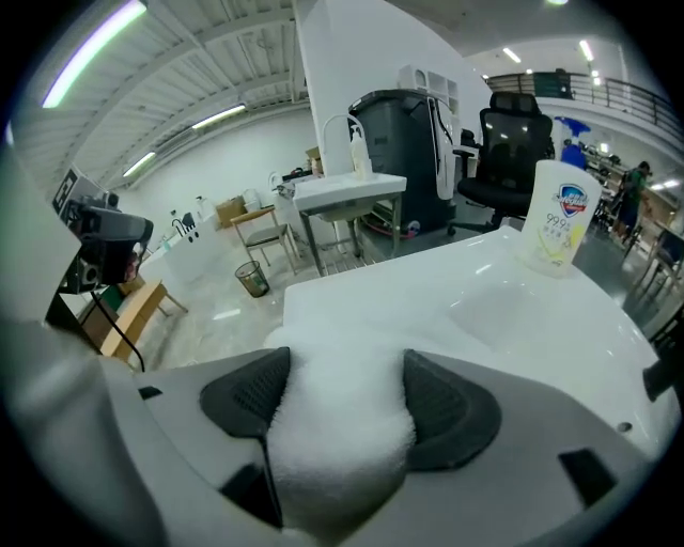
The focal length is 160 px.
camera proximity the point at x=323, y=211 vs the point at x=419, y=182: point at x=323, y=211
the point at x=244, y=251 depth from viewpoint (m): 2.30
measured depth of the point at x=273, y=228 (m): 1.52
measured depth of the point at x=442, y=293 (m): 0.15
